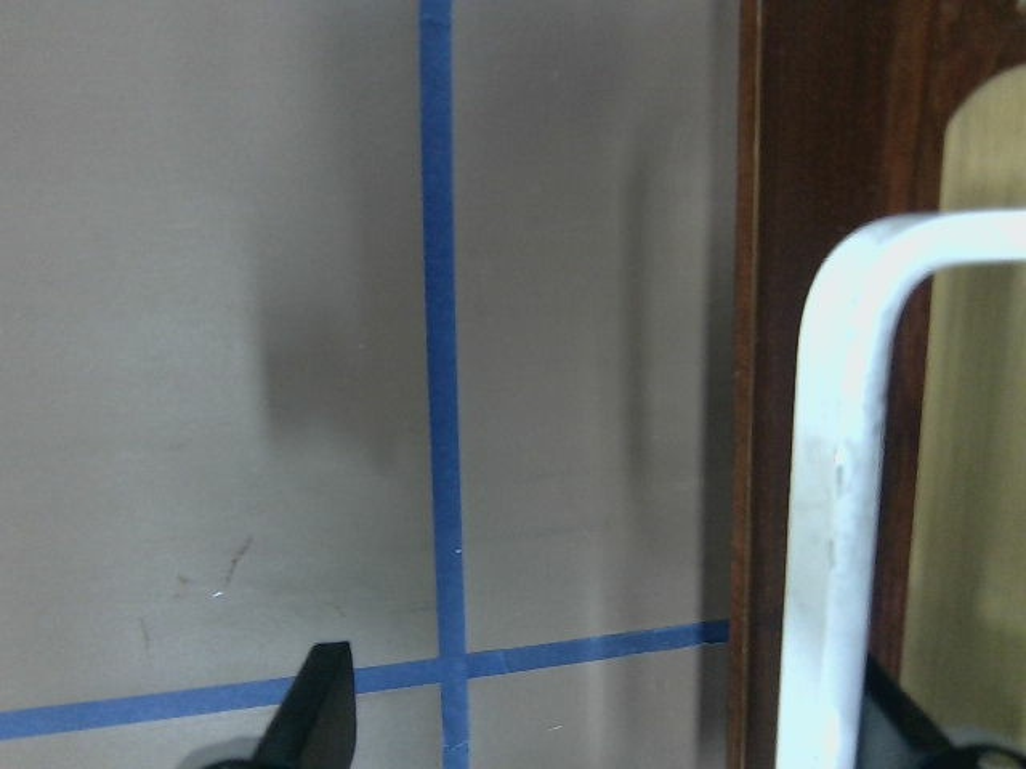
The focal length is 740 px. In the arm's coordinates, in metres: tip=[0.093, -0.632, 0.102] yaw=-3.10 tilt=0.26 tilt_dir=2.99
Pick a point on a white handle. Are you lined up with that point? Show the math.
White handle: at (840, 481)
Spot straight below the gripper: (477, 504)
Error right in the picture ≈ 0.042 m
Error up in the picture ≈ 0.042 m
Picture right, in the arm's axes = (cos(yaw), sin(yaw)) = (cos(-3.10), sin(-3.10)) = (-0.999, -0.042)
Picture up, in the arm's axes = (-sin(yaw), cos(yaw)) = (0.042, -0.999)
Move = error right × picture right + error up × picture up = 0.042 × (-0.999, -0.042) + 0.042 × (0.042, -0.999) = (-0.040, -0.044) m
Target = tip + move = (0.093, -0.632) + (-0.040, -0.044) = (0.053, -0.676) m
Length of the move = √((-0.040)² + (-0.044)²) = 0.059 m
Lined up (within 0.02 m)? 0.059 ≥ 0.02, so no
